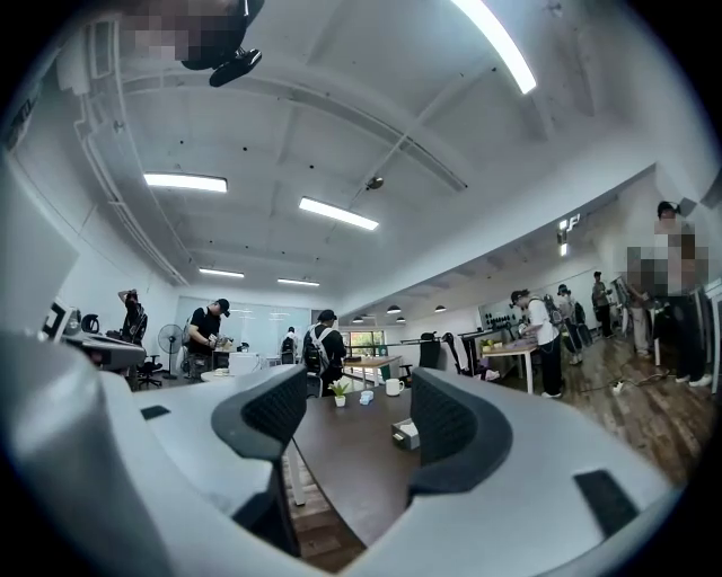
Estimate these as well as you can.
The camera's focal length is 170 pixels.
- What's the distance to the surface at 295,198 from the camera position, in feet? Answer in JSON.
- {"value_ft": 9.7}
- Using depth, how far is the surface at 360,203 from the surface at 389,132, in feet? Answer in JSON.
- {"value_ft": 5.1}
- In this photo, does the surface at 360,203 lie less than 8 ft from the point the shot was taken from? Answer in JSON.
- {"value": false}
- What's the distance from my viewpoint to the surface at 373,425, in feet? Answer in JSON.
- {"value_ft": 2.0}
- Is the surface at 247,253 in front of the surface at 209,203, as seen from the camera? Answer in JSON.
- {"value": false}
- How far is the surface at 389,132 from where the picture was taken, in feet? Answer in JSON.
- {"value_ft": 5.6}
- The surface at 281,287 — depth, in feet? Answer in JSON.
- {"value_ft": 18.7}
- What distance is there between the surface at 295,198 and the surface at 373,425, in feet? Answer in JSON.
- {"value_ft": 11.5}
